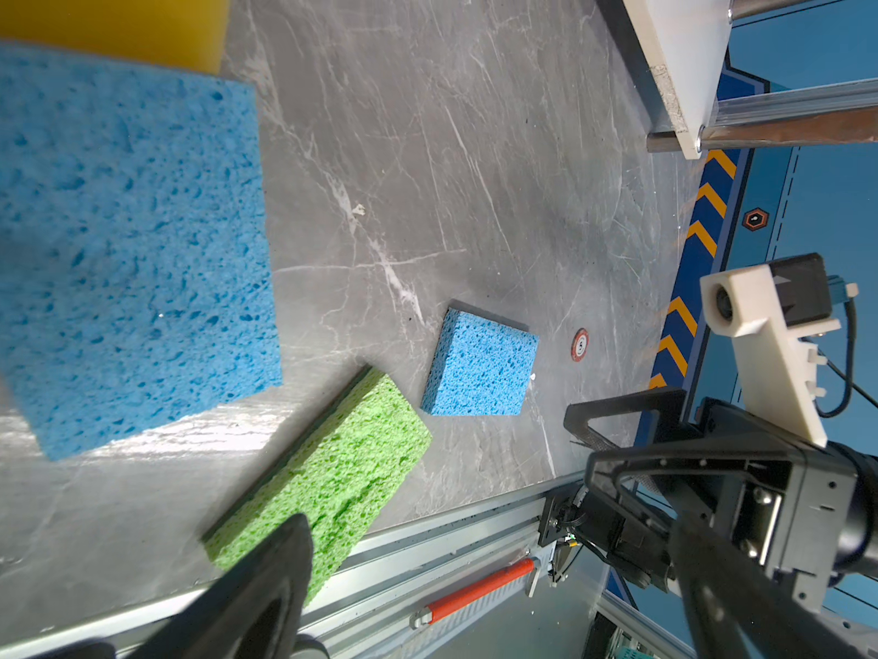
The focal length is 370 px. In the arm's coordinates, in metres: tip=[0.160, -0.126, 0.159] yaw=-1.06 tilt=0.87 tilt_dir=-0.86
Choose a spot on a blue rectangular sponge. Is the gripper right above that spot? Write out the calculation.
Blue rectangular sponge: pixel (127, 312)
Spot straight below the gripper: (277, 378)
Error right in the image ≈ -0.044 m
Error up in the image ≈ 0.043 m
Image right, in the arm's axes = (cos(yaw), sin(yaw)) = (cos(-1.06), sin(-1.06)) = (0.489, -0.872)
Image up, in the arm's axes = (-sin(yaw), cos(yaw)) = (0.872, 0.489)
Move = error right × image right + error up × image up = -0.044 × (0.489, -0.872) + 0.043 × (0.872, 0.489) = (0.016, 0.059) m
New position = tip + move = (0.160, -0.126) + (0.016, 0.059) = (0.176, -0.067) m
Distance to move = √(0.016² + 0.059²) = 0.061 m
Lined up (within 0.02 m)? 0.061 ≥ 0.02, so no
